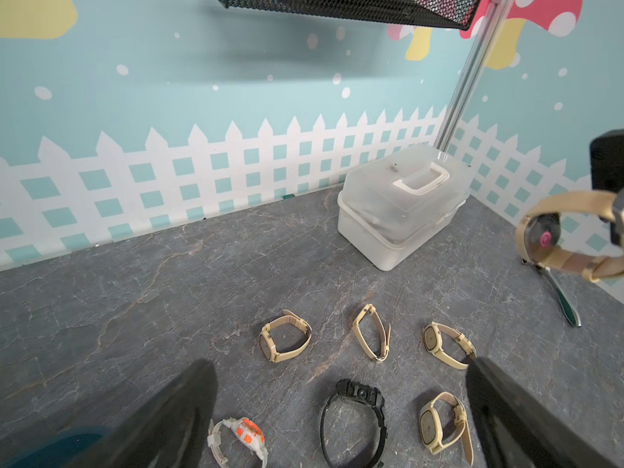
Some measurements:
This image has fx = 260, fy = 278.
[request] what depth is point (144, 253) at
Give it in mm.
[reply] 456
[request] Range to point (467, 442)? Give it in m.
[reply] 0.288
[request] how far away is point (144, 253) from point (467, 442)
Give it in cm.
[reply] 51.6
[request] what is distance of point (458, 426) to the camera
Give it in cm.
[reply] 30.4
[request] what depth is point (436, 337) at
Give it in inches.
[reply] 14.0
